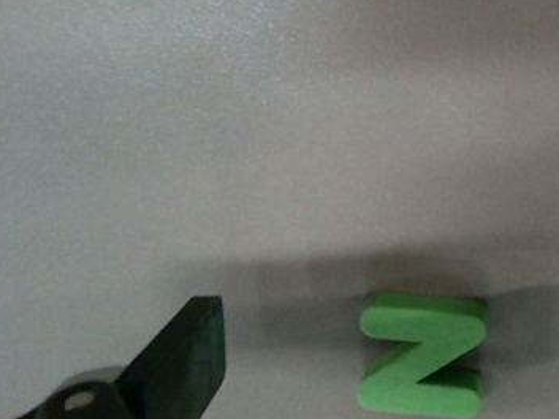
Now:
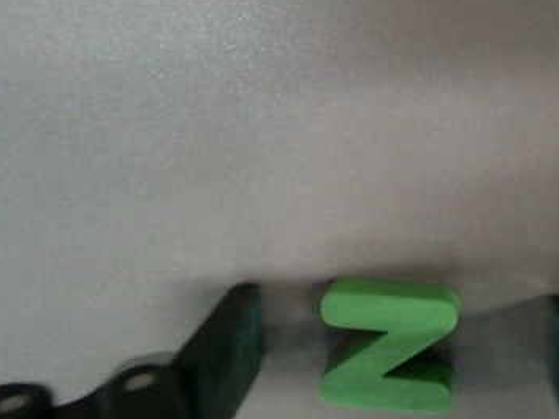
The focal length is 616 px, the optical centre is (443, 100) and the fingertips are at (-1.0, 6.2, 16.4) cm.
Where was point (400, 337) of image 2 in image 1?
[434, 347]
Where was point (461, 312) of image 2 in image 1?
[489, 323]
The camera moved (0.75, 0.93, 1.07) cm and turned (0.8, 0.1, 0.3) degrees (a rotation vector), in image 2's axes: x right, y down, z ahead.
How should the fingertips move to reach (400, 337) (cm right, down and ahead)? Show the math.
In image 1: (434, 347)
Lens distortion: small
Without the rotation = (434, 347) rotated by (-0.8, -0.1, -0.3) degrees = (434, 357)
Shift in x = 434 − 400 = 34 px
Pixels from centre = 434 − 443 = -9 px
Depth = (focal length × move right − pixels from centre × move ahead) / shift = (616 × 0.75 − (-9) × 1.07) / 34 = (462 − (-9.63)) / 34 = 471.63 / 34 = 13.9 cm
Right of the camera = (x − centre x) × depth / focal length = (400 − 443) × 13.9 / 616 = -1.0 cm
Down from the camera = (y − centre y) × depth / focal length = (337 − 100) × 13.9 / 616 = 5.3 cm
From the fingertips = (right, down, depth) − fingertips = (-1.0, 5.3, 13.9) − (-1.0, 6.2, 16.4) = (0.0, -0.9, -2.5) cm
Is that point where the fingertips would close? maybe
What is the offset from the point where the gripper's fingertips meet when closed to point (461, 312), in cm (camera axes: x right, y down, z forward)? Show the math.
In image 1: (489, 323)
Lens distortion: small
Without the rotation = (489, 323) rotated by (-0.8, -0.1, -0.3) degrees = (489, 333)
Shift in x = 489 − 461 = 28 px
Pixels from centre = 489 − 443 = 46 px
Depth = (focal length × move right − pixels from centre × move ahead) / shift = (616 × 0.75 − 46 × 1.07) / 28 = (462 − 49.22) / 28 = 412.78 / 28 = 14.7 cm
Right of the camera = (x − centre x) × depth / focal length = (461 − 443) × 14.7 / 616 = 0.4 cm
Down from the camera = (y − centre y) × depth / focal length = (312 − 100) × 14.7 / 616 = 5.1 cm
From the fingertips = (right, down, depth) − fingertips = (0.4, 5.1, 14.7) − (-1.0, 6.2, 16.4) = (1.4, -1.1, -1.7) cm
Is that point where the fingertips would close? maybe
